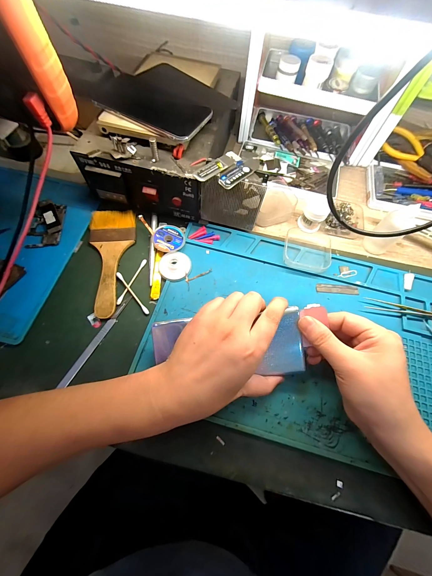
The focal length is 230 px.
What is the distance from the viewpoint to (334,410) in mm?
256

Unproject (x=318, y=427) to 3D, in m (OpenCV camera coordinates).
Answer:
(0.108, 0.148, 0.248)

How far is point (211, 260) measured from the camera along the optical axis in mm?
327

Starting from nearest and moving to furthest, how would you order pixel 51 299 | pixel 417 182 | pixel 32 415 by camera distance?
1. pixel 32 415
2. pixel 51 299
3. pixel 417 182

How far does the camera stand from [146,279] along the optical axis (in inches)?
12.26

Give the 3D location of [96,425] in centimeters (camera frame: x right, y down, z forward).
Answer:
(-9.4, 10.8, 18.5)

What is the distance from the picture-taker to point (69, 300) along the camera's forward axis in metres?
0.30

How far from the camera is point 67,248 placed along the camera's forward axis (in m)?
0.32

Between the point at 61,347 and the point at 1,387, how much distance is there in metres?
0.07

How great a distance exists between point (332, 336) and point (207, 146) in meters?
0.27

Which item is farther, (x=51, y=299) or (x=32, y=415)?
(x=51, y=299)

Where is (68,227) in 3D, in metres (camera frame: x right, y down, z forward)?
(-0.209, -0.086, 0.333)

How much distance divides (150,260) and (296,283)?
201 millimetres

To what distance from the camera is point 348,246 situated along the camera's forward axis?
0.36 meters

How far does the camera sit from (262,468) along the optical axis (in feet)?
0.76

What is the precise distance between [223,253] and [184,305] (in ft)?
0.31

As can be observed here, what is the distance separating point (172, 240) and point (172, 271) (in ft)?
0.16

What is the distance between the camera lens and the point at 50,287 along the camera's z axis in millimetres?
300

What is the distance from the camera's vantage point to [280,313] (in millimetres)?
235

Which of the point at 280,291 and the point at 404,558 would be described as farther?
the point at 404,558

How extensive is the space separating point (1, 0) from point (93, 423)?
294 millimetres

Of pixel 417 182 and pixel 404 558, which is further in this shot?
pixel 404 558

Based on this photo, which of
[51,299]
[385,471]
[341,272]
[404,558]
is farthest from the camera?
[404,558]
